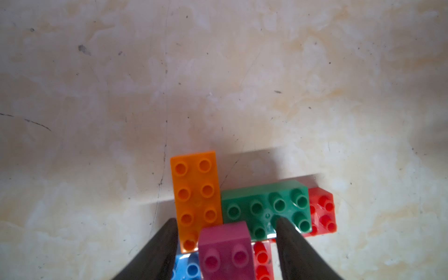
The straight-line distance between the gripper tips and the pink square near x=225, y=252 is 1.2cm.
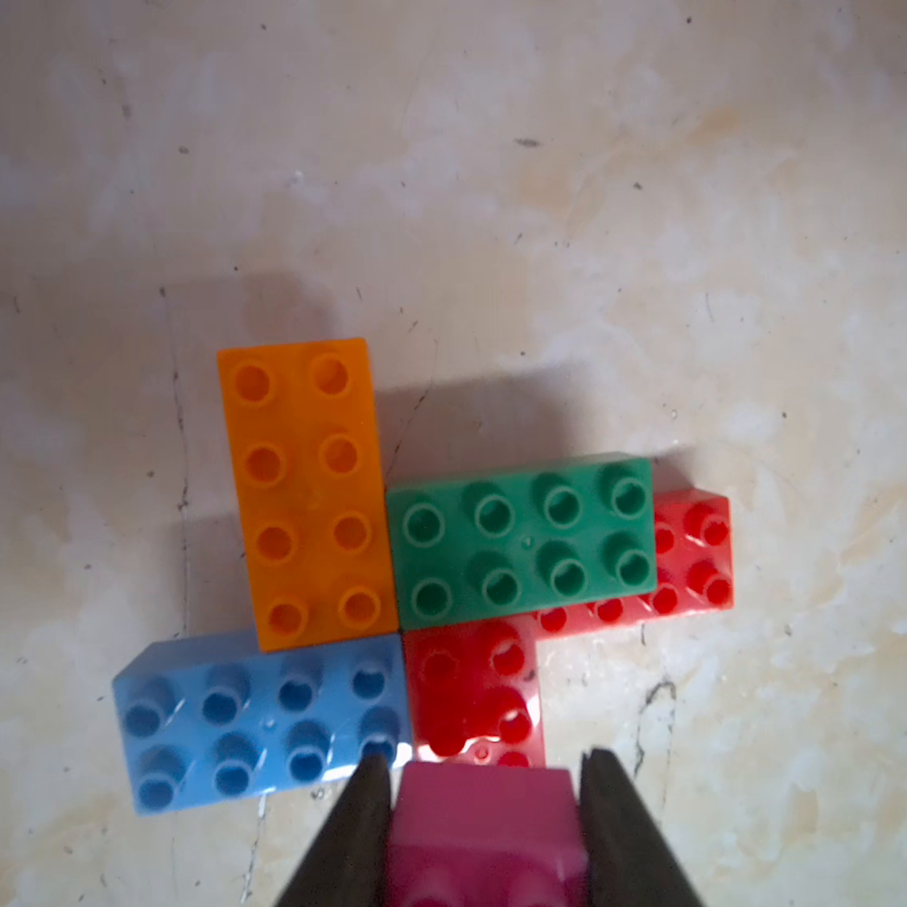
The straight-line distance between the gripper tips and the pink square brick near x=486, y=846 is 1.6cm.
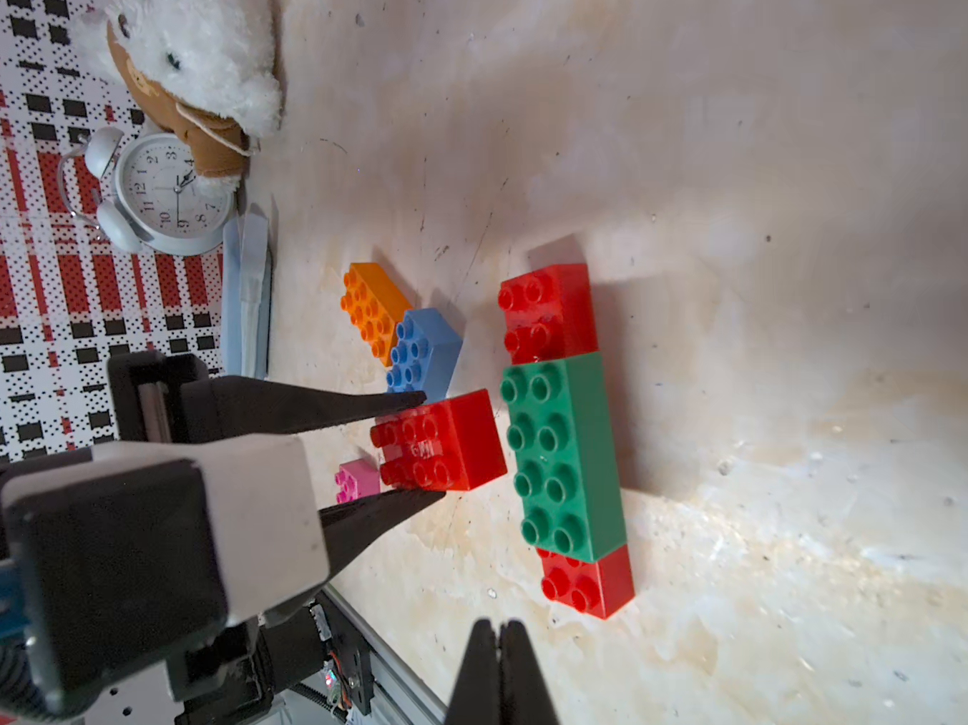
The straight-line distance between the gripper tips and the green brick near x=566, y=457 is 7.6cm.
